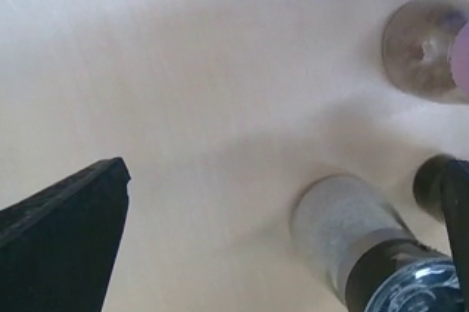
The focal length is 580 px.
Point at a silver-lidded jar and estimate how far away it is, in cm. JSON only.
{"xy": [395, 283], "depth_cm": 23.6}
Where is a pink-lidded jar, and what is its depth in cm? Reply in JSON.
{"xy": [452, 50], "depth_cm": 28.3}
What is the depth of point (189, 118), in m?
0.33
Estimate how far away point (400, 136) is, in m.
0.37
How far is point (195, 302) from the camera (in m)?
0.35
